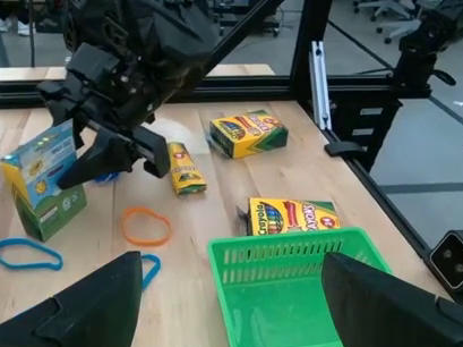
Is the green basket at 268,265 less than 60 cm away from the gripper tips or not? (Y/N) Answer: Y.
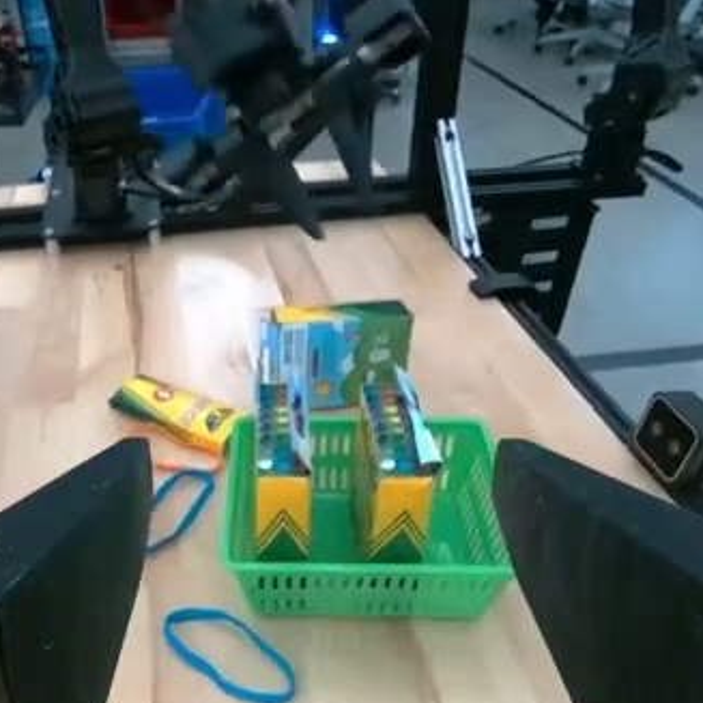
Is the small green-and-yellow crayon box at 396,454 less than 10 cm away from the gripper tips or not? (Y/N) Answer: N.
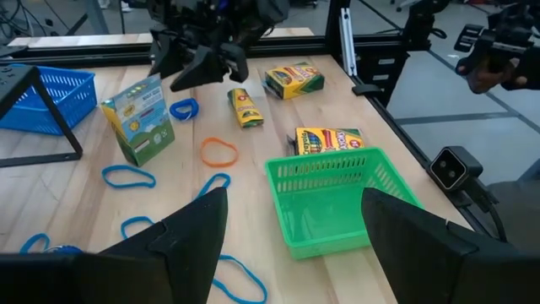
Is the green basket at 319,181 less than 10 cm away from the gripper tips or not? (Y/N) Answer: N.
